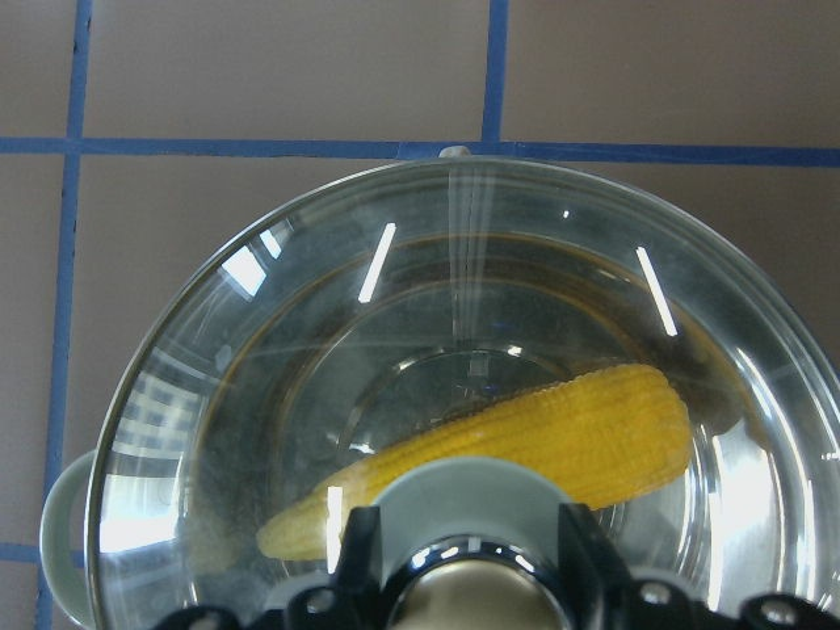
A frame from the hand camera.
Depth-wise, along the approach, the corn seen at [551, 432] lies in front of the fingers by 7.1 cm.
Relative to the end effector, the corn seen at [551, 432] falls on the right.
